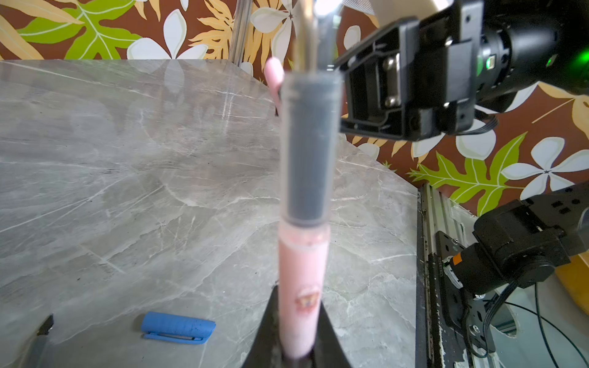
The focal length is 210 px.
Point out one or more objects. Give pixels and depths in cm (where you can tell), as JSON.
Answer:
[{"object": "pale pink pen", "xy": [301, 286]}, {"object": "blue cap", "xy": [177, 327], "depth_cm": 17.6}]

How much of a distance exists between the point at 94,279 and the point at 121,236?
0.042 metres

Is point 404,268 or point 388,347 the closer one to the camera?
point 388,347

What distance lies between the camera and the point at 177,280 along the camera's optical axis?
20.9 centimetres

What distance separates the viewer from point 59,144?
259 millimetres

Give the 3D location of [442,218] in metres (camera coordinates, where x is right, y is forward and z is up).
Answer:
(0.365, 0.505, -0.083)

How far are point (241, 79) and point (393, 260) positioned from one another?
592 mm

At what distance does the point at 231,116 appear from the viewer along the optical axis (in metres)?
0.458

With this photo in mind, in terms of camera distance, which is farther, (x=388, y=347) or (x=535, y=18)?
(x=388, y=347)

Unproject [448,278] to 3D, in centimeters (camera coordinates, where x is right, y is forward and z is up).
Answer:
(26.1, 34.8, -15.3)

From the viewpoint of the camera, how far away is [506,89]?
0.155 metres

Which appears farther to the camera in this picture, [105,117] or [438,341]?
[105,117]

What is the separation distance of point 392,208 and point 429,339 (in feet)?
0.759

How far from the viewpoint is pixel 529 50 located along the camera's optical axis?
0.141 m

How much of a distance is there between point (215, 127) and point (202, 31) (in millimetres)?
354

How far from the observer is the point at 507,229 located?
0.282m

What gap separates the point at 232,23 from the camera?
0.646m

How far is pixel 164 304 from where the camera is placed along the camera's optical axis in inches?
7.56
